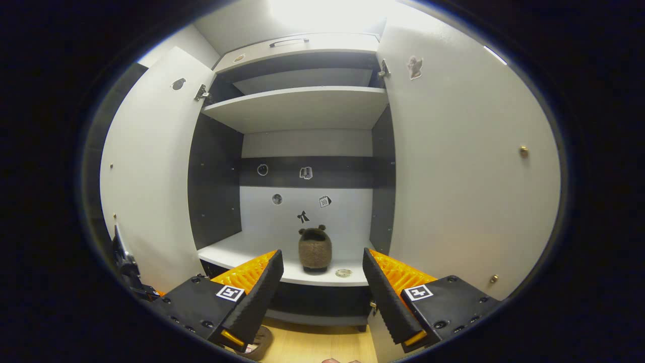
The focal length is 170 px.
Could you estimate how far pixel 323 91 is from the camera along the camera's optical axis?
0.296 meters

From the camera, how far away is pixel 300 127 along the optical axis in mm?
530

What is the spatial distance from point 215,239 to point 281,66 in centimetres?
63.2

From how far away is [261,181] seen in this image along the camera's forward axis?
0.561 metres

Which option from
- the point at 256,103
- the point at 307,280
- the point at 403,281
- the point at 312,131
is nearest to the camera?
the point at 403,281

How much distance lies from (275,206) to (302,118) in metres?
0.354

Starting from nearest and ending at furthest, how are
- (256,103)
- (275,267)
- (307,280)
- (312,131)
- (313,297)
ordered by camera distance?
(275,267) < (307,280) < (256,103) < (313,297) < (312,131)

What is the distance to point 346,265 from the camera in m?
0.322

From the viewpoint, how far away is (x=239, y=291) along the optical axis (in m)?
0.062

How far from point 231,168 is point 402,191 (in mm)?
532

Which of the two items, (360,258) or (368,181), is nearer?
(360,258)

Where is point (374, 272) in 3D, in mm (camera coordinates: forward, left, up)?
(100, -39, -75)

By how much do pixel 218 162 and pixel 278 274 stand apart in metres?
0.456

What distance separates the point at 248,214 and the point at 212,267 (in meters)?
0.277

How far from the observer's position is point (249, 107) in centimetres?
34.8

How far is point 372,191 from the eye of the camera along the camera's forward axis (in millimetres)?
526

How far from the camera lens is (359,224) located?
0.524 meters

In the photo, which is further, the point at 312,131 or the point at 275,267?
the point at 312,131

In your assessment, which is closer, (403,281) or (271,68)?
(403,281)

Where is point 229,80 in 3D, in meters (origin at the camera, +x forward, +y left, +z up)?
(0.361, 0.317, 0.400)

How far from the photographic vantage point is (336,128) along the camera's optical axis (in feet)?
1.758

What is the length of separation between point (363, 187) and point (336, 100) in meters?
0.325

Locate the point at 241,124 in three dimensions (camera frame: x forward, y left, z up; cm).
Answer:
(46.2, 28.1, 23.4)
